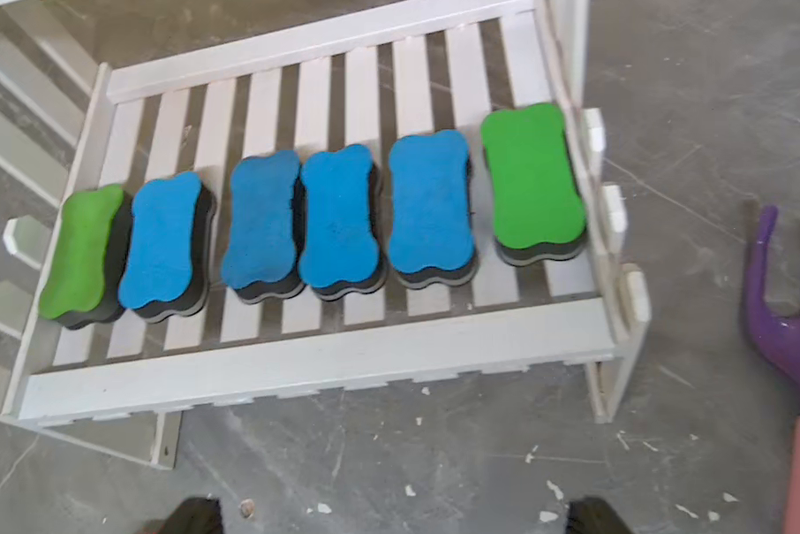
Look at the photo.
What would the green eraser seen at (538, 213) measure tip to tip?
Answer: Around 6.9 centimetres long.
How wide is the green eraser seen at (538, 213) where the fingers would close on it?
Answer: It measures about 3.5 centimetres.
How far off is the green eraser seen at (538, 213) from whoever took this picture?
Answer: About 25.8 centimetres from the camera.
